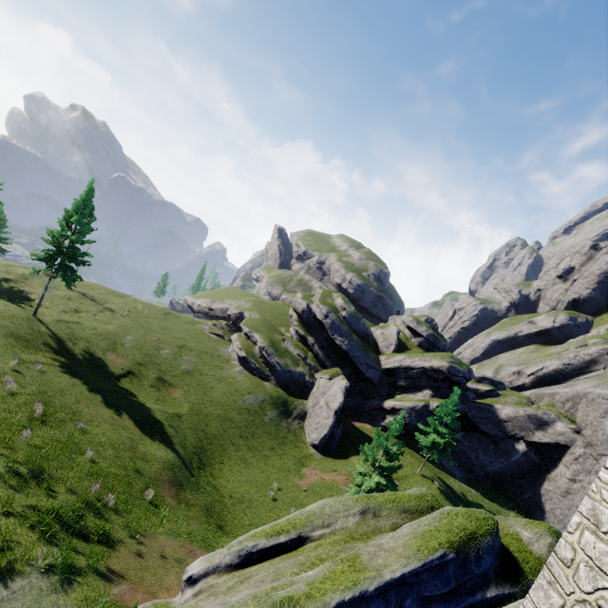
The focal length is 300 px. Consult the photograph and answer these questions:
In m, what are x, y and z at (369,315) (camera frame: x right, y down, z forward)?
(15.47, 2.82, 72.25)

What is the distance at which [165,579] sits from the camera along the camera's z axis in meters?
13.3

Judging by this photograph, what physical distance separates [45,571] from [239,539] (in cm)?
791

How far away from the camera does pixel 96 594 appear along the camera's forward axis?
33.7 ft

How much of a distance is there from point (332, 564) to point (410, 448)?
127ft

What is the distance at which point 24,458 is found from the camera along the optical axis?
1521 cm

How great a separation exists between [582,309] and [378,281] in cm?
4454

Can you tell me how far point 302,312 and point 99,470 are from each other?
1343 inches

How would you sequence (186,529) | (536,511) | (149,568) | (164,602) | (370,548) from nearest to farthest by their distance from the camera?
1. (370,548)
2. (164,602)
3. (149,568)
4. (186,529)
5. (536,511)

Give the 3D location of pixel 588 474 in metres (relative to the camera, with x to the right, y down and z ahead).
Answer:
(31.27, 18.74, 33.41)

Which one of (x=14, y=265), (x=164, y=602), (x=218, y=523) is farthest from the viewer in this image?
(x=14, y=265)

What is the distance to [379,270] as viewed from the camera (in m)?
73.2

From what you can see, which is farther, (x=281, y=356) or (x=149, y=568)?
(x=281, y=356)

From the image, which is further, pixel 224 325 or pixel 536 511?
pixel 224 325

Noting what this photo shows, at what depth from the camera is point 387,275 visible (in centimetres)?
7469

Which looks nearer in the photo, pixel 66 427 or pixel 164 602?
pixel 164 602

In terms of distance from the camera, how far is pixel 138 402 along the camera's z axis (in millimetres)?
29000

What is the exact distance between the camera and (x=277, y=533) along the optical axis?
25.9 ft

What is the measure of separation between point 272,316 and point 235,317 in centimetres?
688

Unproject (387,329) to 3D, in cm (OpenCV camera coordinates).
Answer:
(1374, 416, 5025)

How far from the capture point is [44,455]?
655 inches

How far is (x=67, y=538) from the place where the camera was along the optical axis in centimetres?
1220

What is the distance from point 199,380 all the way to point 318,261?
4730cm
